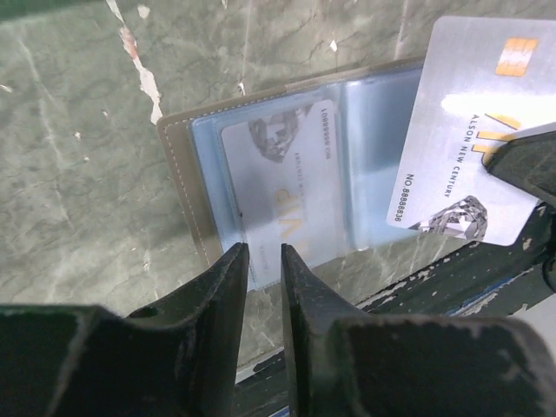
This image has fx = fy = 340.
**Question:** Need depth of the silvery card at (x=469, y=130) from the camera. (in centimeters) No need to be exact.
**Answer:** 12 cm

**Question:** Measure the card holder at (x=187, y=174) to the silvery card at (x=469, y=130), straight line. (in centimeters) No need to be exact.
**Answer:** 11 cm

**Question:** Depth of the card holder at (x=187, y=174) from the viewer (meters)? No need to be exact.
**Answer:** 0.15 m

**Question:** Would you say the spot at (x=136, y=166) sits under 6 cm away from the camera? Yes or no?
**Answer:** No

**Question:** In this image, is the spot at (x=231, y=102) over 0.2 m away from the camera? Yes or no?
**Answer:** No

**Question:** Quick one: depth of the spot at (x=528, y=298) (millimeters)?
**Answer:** 323 mm

